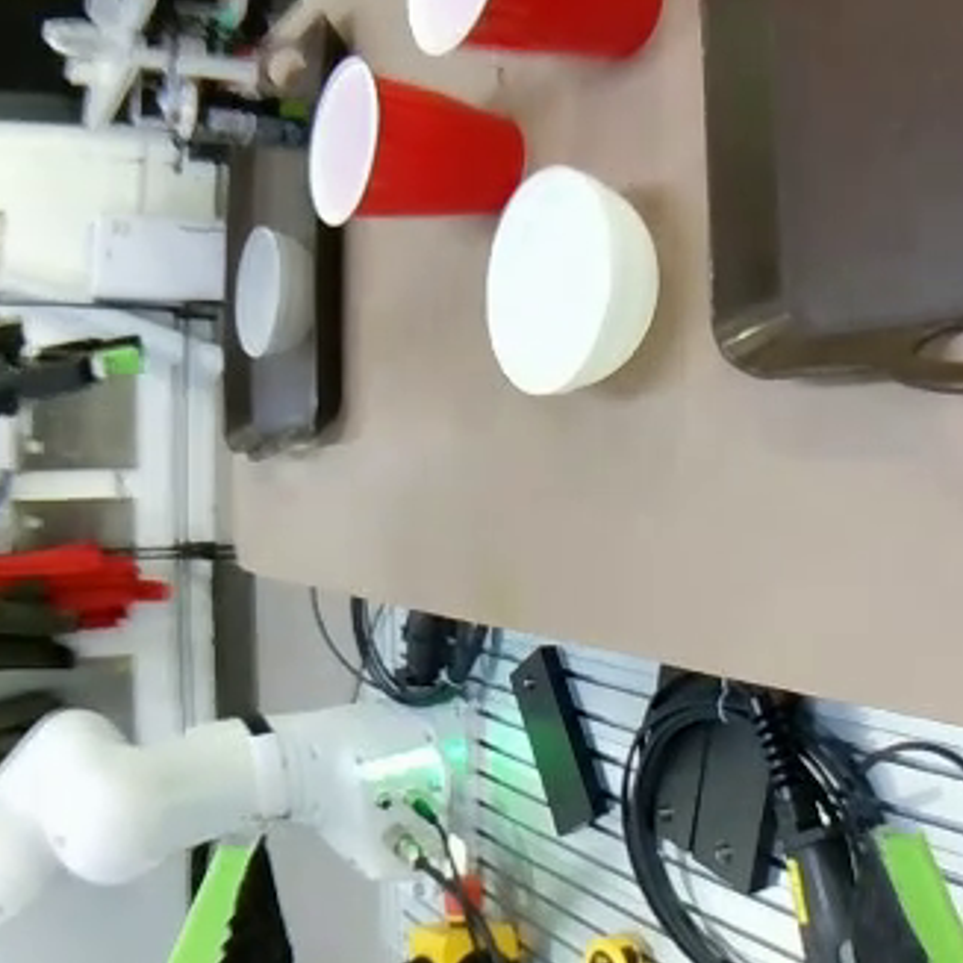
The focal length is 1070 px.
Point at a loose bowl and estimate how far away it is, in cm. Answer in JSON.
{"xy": [572, 275], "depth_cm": 49.2}
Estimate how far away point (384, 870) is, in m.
1.004
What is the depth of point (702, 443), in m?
0.496
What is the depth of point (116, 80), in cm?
260.8
